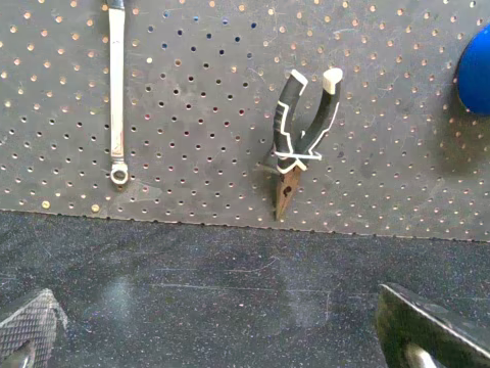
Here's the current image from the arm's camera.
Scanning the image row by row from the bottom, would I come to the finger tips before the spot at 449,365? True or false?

false

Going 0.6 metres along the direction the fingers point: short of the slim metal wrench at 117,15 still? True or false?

false

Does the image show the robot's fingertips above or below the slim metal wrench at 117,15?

below

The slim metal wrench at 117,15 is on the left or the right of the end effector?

left

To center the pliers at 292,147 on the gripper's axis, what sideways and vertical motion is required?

right 6.5 centimetres, down 3.4 centimetres

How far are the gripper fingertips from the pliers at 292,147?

approx. 24.1 centimetres

